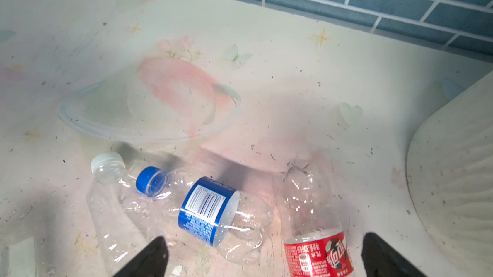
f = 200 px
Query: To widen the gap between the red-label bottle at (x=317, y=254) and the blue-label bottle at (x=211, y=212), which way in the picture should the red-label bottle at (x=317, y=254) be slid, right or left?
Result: right
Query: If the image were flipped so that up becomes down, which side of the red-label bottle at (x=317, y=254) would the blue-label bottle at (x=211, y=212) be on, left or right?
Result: left
